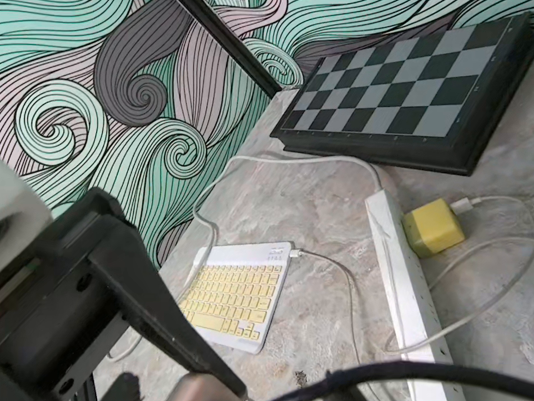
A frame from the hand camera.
If a hook dragged the yellow charger horizontally until it lined up with the picture's centre, would it move left or right?
Options: right | left
Answer: left
Measuring in pixels up from the bottom edge of the photo, is the white power strip at a greater height than the yellow charger?
Options: no | yes
Answer: no
